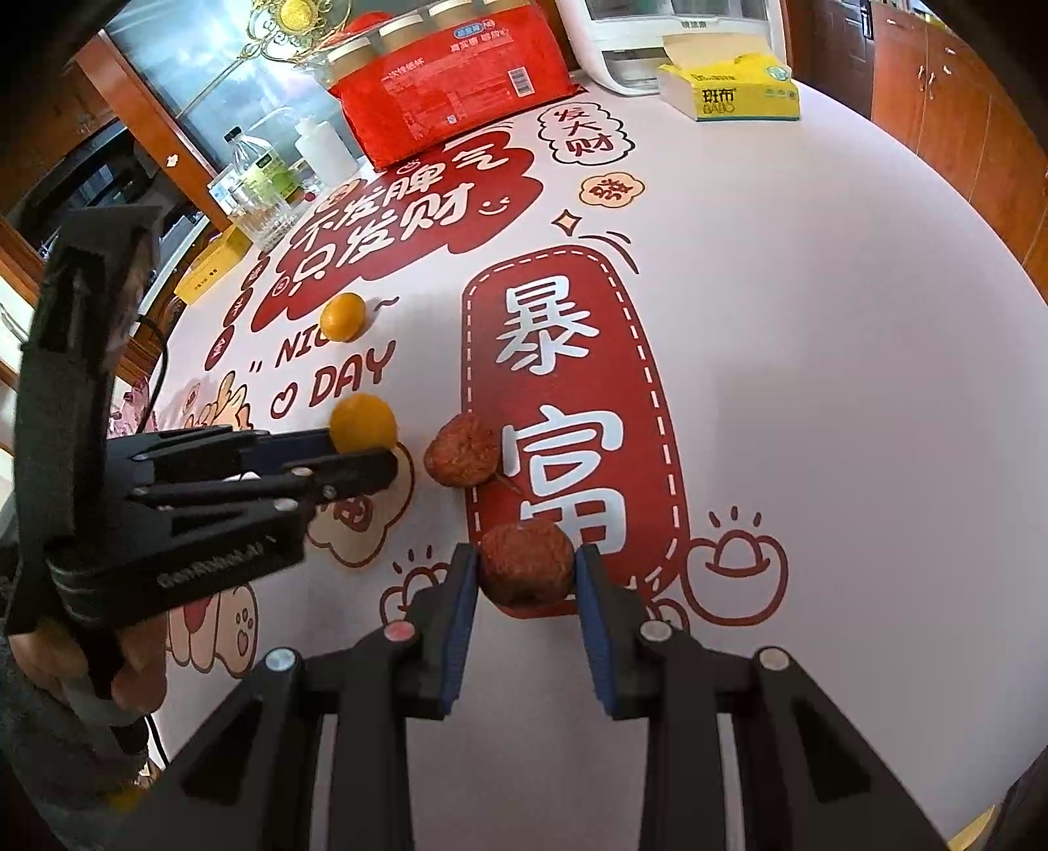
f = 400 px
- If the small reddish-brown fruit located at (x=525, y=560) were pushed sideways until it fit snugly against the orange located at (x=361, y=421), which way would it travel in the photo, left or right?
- left
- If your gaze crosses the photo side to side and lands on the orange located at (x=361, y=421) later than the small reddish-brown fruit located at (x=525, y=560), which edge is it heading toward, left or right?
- left
